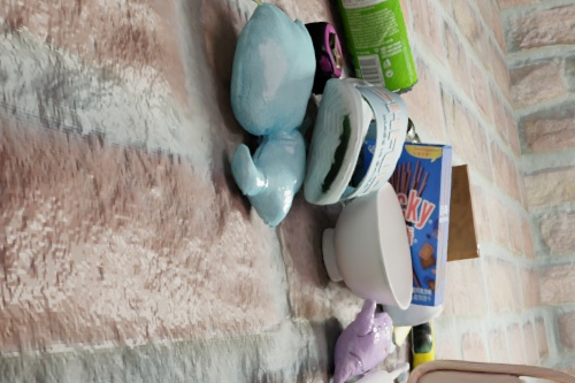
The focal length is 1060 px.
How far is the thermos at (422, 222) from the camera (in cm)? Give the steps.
Opposite edges: (420, 141), (410, 327)
True size across the view ~ 19.5 cm
Size in pixels = sqrt((420 - 410)**2 + (327 - 141)**2) = 186 px
Depth = focal length * true size / size in pixels = 1060 * 19.5 / 186 = 111.1 cm
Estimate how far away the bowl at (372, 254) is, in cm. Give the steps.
Opposite edges: (387, 183), (388, 306)
True size across the view ~ 11.3 cm
Size in pixels = sqrt((388 - 387)**2 + (306 - 183)**2) = 123 px
Depth = focal length * true size / size in pixels = 1060 * 11.3 / 123 = 97.4 cm
